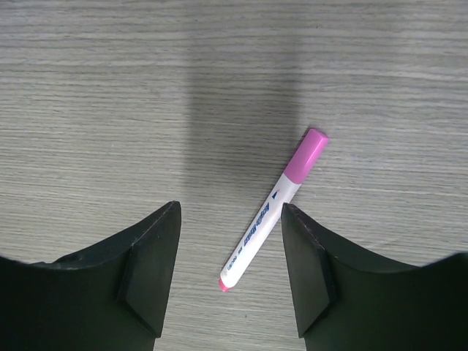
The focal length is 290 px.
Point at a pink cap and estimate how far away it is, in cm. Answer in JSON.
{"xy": [306, 156], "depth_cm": 15.7}
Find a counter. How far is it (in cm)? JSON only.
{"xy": [110, 88], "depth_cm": 16.6}
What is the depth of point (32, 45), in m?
0.163
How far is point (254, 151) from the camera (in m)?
0.170
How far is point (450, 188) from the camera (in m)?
0.163
